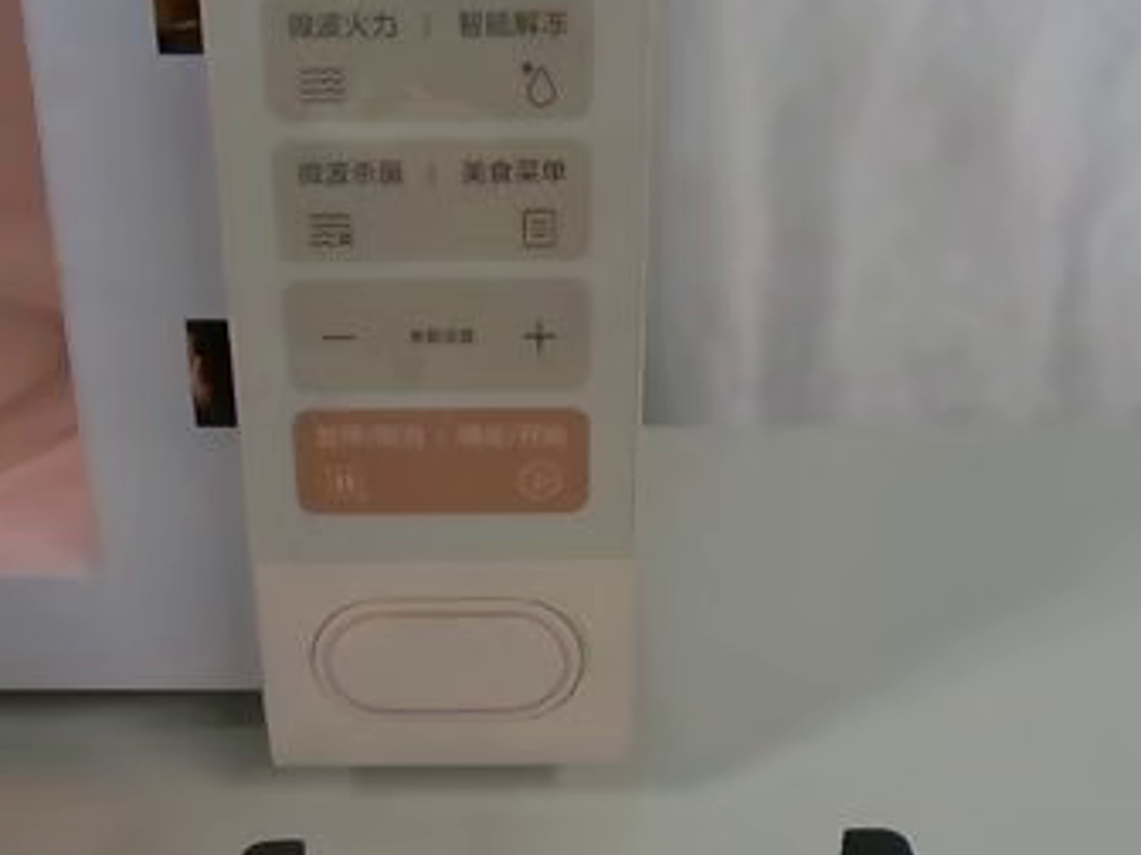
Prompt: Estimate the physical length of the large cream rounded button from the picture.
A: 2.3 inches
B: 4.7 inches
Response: A

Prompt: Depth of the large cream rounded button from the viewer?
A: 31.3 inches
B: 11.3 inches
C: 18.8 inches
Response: B

